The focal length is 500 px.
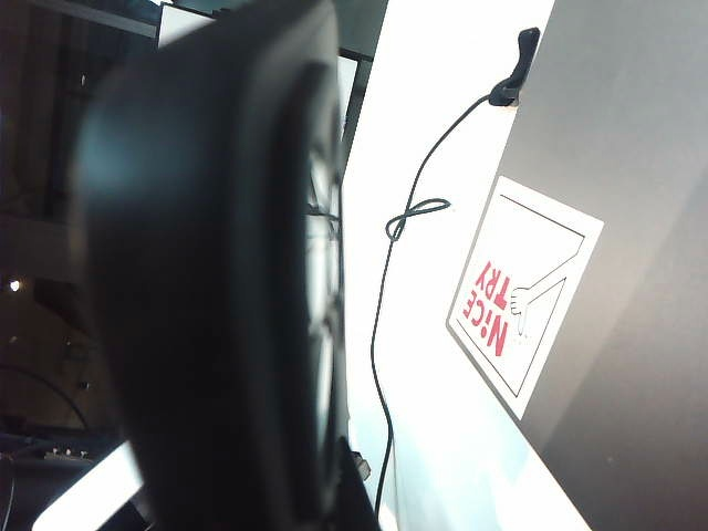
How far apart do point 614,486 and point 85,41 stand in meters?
4.507

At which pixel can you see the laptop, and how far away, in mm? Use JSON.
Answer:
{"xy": [620, 221], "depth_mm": 183}

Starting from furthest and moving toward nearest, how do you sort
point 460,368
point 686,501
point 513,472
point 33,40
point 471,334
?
1. point 33,40
2. point 460,368
3. point 471,334
4. point 513,472
5. point 686,501

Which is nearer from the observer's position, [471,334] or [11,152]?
[471,334]

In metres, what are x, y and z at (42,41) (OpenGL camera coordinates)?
(-2.315, 1.621, -3.662)

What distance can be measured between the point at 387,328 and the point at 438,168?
0.505ft

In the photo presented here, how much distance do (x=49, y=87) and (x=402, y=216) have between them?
13.973ft

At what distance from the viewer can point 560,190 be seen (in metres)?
0.220

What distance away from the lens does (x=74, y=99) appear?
3861 millimetres

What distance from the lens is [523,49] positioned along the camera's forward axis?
305 mm

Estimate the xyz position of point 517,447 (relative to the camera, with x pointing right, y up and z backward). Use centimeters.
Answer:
(7.7, -9.0, -24.9)

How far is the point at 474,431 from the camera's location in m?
0.290

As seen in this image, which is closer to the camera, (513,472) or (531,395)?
(531,395)

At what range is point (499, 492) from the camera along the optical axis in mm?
256

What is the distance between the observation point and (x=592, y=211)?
7.78 inches

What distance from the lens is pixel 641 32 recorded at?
0.190m

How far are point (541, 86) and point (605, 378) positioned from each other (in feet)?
0.489

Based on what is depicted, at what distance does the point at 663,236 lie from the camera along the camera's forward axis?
163 mm
